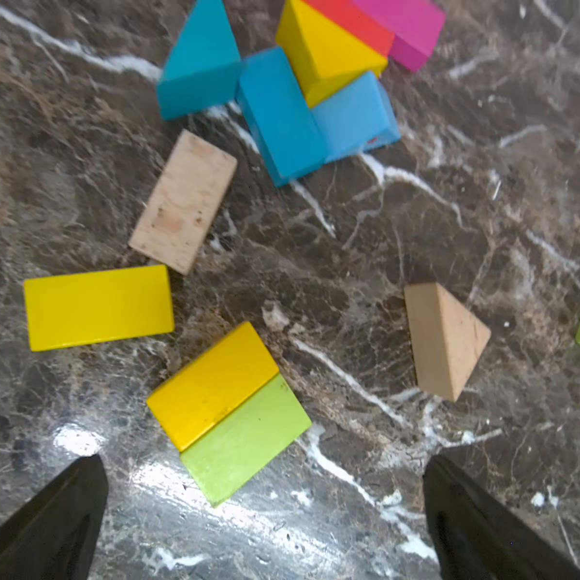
the yellow block seen at (97, 307) left/right of gripper:
Left.
the yellow brick seen at (329, 57) left/right of gripper:
Right.
jaw tips to the yellow brick seen at (329, 57) forward along the tool axis:
12.6 centimetres.
the yellow block seen at (97, 307) offset from fingertips along pointing direction:
6.5 centimetres.
the yellow block seen at (97, 307) vertical offset from gripper line, tool frame:
Up by 1.6 centimetres.
